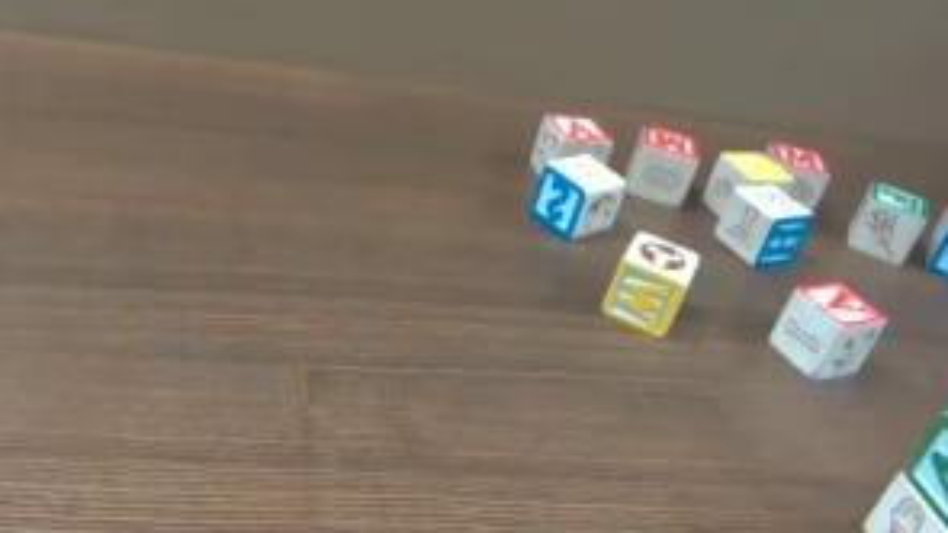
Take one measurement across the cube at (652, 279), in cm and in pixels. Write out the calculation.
Physical span ≈ 3.9 cm
Edges: (630, 325), (670, 244)
Span in pixels = sqrt((670 - 630)^2 + (325 - 244)^2) = 90 px
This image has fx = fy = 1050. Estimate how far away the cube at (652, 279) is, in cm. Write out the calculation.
Depth = focal length * physical span / span in pixels = 1050 * 3.9 / 90 = 45.5 cm
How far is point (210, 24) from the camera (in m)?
0.606
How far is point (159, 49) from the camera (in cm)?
60.9
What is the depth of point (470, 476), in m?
0.362
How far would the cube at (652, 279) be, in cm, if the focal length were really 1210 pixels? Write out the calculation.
Depth = focal length * physical span / span in pixels = 1210 * 3.9 / 90 = 52.4 cm
